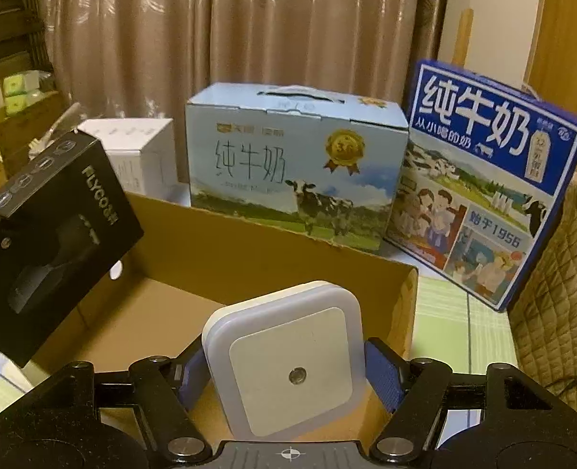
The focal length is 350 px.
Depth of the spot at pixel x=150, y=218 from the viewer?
37.2 cm.
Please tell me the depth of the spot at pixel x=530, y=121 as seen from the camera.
31.5 cm.
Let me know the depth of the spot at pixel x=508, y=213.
37.5 cm.
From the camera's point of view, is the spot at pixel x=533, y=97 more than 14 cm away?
Yes.
